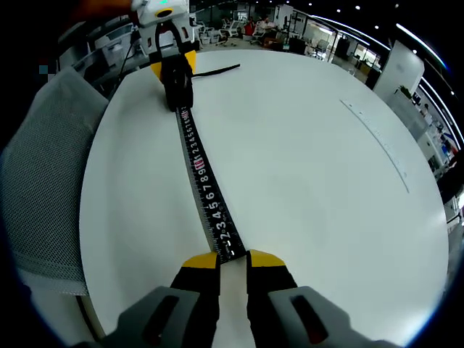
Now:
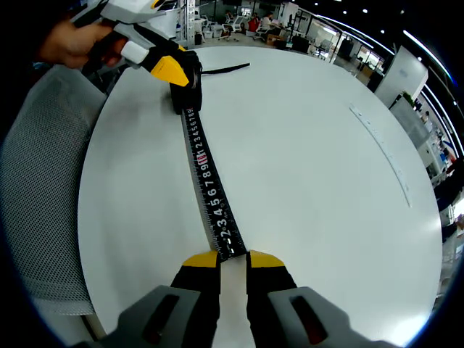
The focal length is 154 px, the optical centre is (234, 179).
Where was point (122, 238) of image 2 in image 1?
[118, 221]
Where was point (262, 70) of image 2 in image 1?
[256, 71]
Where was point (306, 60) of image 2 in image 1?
[302, 60]
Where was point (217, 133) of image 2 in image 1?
[208, 128]
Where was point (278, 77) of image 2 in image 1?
[270, 76]
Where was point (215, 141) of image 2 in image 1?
[206, 134]
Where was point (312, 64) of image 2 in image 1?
[308, 64]
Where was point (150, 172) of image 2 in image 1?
[146, 163]
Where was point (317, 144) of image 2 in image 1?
[306, 135]
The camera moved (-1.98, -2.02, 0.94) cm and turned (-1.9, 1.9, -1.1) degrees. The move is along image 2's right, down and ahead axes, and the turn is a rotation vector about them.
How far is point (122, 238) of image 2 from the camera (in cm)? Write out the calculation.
Same point in image 1: (118, 221)
Lens distortion: too large to triangulate
Depth ≈ 11.9 cm
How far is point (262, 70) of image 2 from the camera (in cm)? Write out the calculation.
Same point in image 1: (256, 71)
Lens distortion: too large to triangulate
Depth ≈ 30.8 cm
